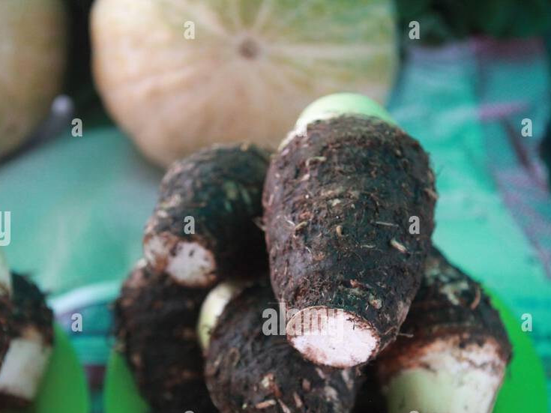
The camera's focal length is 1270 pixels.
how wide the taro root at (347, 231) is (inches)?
3.4 inches

